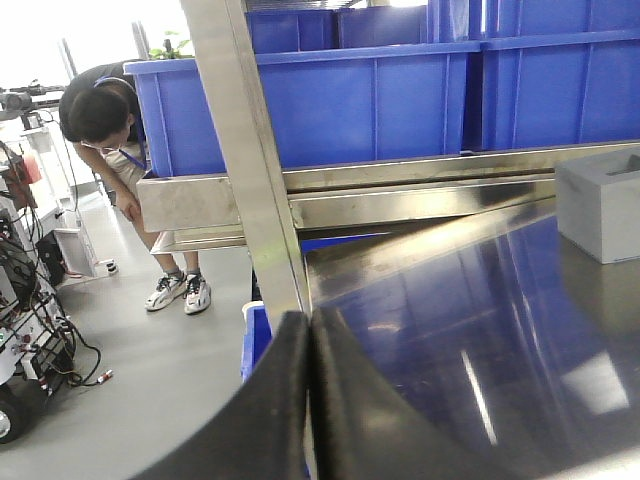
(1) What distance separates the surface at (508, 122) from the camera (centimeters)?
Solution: Approximately 71.2 centimeters
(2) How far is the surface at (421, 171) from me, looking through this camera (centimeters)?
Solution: Approximately 69.2 centimeters
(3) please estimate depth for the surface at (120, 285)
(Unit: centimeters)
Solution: Approximately 267.6 centimeters
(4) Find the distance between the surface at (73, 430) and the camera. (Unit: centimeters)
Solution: Approximately 159.3 centimeters
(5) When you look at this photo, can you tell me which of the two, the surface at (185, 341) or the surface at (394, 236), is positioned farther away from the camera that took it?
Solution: The surface at (185, 341)
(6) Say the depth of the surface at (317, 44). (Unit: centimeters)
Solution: Approximately 98.7 centimeters
